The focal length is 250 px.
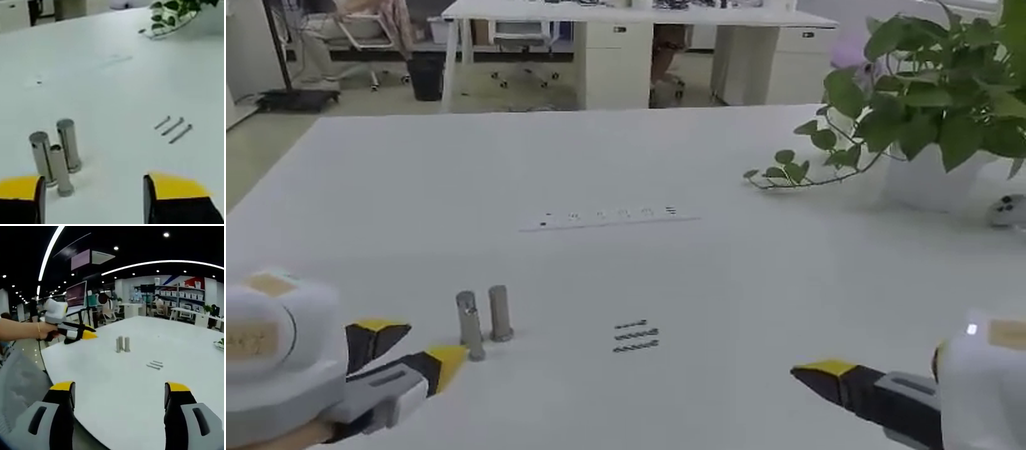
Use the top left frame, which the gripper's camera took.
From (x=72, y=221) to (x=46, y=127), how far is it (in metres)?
0.173

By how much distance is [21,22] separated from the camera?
263.6 centimetres

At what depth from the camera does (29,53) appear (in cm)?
68.2

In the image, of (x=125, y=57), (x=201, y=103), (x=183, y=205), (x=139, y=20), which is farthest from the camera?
(x=139, y=20)

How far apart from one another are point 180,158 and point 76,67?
0.359m

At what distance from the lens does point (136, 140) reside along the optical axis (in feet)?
1.100

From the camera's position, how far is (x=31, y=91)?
1.536 feet

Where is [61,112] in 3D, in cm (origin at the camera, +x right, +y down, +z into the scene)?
(-8.3, 0.2, 40.1)

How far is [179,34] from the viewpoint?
0.810 meters

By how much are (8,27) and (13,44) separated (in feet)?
7.038

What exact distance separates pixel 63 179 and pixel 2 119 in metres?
0.191

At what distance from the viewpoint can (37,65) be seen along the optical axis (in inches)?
23.26

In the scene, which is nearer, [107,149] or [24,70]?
[107,149]

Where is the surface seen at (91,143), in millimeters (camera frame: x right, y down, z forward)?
(-27, 42, 332)

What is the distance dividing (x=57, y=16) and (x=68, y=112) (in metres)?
3.894

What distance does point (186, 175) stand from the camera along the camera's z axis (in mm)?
274

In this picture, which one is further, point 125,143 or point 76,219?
point 125,143

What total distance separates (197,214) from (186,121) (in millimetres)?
299

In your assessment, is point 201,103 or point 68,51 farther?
point 68,51

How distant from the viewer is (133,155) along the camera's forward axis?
30.9 cm

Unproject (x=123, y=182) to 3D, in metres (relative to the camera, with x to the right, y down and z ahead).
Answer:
(0.013, 0.080, 0.270)

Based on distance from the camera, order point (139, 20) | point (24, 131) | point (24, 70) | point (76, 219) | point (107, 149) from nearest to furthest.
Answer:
1. point (76, 219)
2. point (107, 149)
3. point (24, 131)
4. point (24, 70)
5. point (139, 20)

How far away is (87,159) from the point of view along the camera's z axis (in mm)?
305
